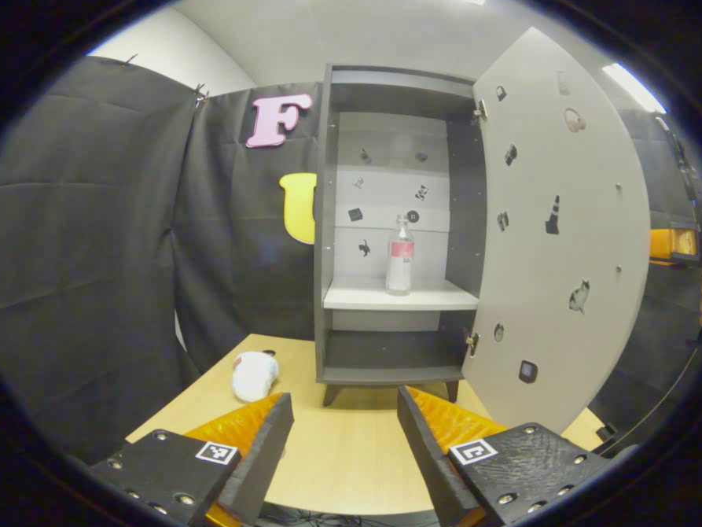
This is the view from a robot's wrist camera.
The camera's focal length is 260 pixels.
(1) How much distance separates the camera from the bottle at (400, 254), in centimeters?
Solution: 58.1 cm
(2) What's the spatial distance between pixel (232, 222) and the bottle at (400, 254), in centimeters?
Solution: 73.1 cm
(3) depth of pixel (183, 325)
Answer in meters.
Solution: 0.973 m
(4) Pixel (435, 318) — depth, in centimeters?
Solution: 82.6 cm
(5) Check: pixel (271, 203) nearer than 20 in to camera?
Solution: no
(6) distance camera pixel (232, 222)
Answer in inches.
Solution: 37.3 in
